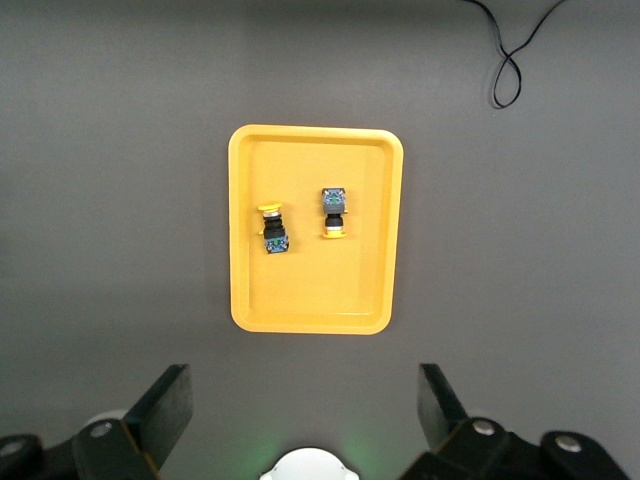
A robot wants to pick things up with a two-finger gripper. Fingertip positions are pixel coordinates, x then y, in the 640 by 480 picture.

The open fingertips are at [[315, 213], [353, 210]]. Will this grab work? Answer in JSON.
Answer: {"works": true}

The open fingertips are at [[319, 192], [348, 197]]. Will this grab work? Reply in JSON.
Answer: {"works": true}

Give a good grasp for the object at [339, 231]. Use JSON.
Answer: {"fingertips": [[316, 212], [351, 211]]}

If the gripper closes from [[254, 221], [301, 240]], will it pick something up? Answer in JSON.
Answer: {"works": true}

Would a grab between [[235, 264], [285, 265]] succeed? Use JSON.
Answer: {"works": false, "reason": "misses"}

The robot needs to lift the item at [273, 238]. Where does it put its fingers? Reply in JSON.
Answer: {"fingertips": [[258, 229], [291, 224]]}

